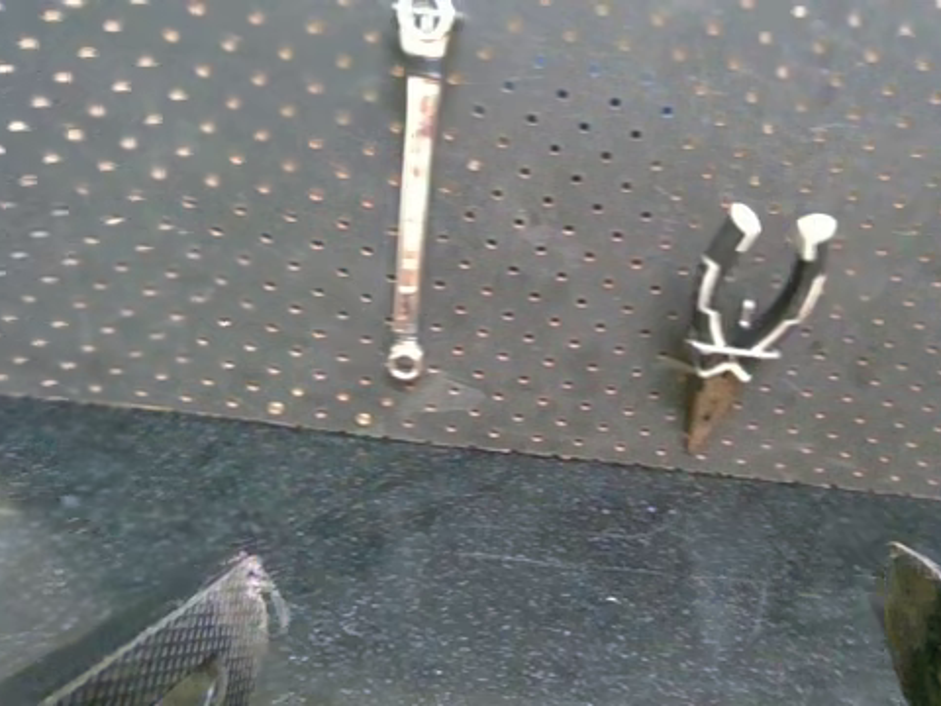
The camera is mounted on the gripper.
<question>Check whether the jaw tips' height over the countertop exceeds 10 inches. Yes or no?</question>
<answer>No.</answer>
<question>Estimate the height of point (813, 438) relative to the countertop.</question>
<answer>Its height is 1.5 inches.</answer>
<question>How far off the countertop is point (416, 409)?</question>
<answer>It's 0.9 inches up.</answer>
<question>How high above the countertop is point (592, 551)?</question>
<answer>It's 0.0 inches up.</answer>
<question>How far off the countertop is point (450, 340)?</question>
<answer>Its height is 2.9 inches.</answer>
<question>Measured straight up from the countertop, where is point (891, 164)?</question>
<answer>Its height is 8.2 inches.</answer>
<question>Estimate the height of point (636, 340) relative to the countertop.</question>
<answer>Its height is 3.5 inches.</answer>
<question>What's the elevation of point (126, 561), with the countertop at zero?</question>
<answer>Its height is 0.0 inches.</answer>
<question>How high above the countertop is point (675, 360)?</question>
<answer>It's 3.1 inches up.</answer>
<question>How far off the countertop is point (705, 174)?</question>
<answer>Its height is 7.4 inches.</answer>
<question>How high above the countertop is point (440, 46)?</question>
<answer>It's 9.0 inches up.</answer>
